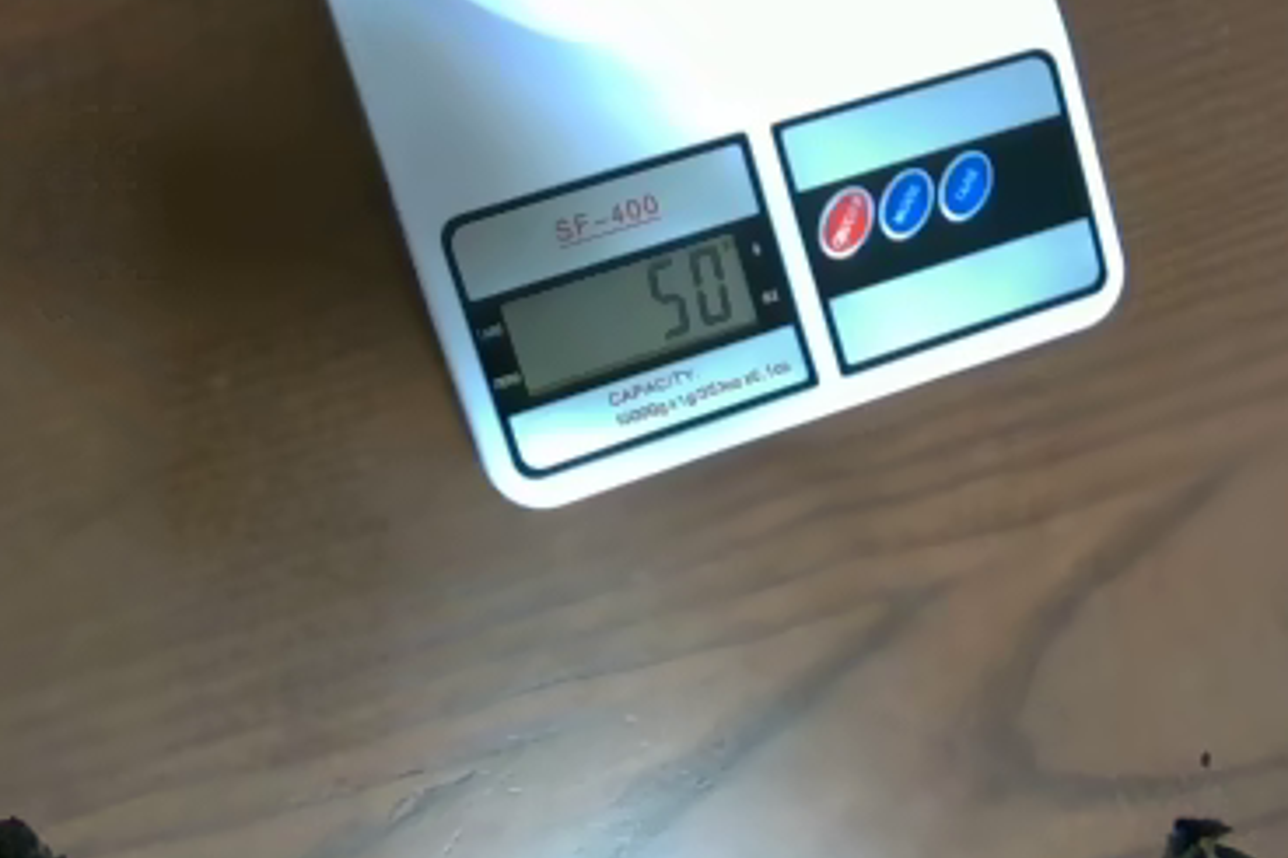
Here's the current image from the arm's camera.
[request] Tell me if the display would slide into a 8 mm opening without touching the sides.
[A] Yes
[B] No
[reply] B
[request] Roughly how long would you say the display is?
[A] 51 mm
[B] 99 mm
[reply] A
[request] What's the camera's distance to the scale?
[A] 237 mm
[B] 137 mm
[reply] A
